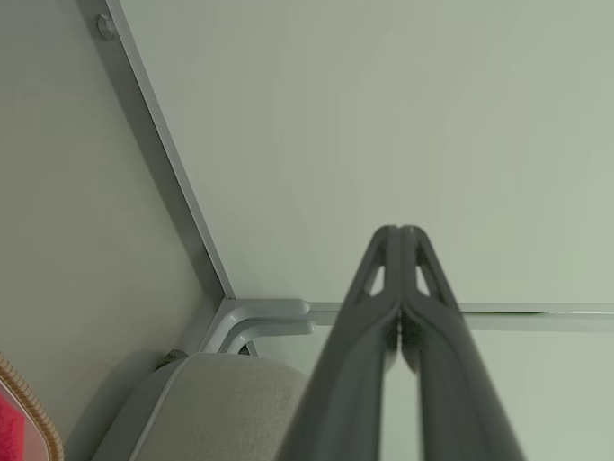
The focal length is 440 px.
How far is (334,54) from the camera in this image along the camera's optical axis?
618mm

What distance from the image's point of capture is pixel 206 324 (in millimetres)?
1051

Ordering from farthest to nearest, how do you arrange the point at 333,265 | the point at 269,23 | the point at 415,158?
the point at 333,265 → the point at 415,158 → the point at 269,23

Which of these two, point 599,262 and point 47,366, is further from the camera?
point 599,262

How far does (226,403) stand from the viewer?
66.8cm

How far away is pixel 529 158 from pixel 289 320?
62.2 cm

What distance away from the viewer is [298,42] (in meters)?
0.620

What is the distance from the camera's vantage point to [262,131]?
725 millimetres

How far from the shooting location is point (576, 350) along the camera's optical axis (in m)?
0.867

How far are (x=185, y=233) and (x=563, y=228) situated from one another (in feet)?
2.423

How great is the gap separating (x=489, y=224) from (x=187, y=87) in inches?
21.51

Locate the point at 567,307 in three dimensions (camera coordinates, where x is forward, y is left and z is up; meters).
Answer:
(0.816, -0.526, -0.158)

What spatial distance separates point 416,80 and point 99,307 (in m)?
0.595

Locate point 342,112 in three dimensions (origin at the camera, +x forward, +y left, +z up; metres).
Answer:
(0.671, -0.056, 0.182)

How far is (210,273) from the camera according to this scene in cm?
106.4

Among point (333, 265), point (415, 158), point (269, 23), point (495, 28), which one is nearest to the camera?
point (495, 28)

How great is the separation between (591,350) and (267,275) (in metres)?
0.711

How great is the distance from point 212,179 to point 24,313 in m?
0.336

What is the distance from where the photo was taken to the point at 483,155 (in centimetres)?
65.8

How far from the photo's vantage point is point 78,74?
0.693m

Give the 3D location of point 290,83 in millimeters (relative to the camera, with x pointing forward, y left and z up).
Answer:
(661, 22, 221)

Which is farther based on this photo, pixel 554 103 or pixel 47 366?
pixel 47 366

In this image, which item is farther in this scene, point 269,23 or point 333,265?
point 333,265
